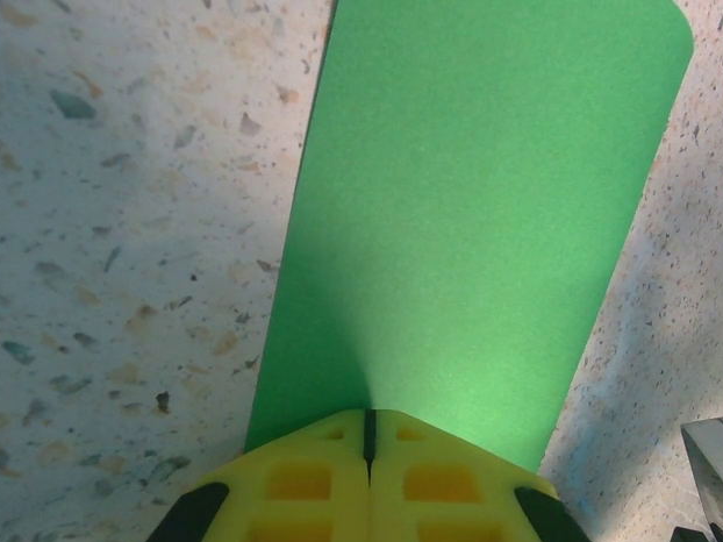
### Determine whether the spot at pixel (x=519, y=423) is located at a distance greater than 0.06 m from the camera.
yes

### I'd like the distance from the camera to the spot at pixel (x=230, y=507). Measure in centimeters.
Looking through the camera, the spot at pixel (x=230, y=507) is about 5.7 cm away.

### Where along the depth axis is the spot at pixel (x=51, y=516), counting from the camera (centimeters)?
Relative to the camera, the spot at pixel (x=51, y=516) sits at a depth of 6.4 cm.

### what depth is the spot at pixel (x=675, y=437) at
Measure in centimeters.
The spot at pixel (x=675, y=437) is at a depth of 22.8 cm.

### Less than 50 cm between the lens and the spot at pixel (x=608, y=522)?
yes

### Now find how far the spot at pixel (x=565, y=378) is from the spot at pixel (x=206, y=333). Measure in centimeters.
The spot at pixel (x=565, y=378) lies at a distance from the spot at pixel (x=206, y=333) of about 11.4 cm.

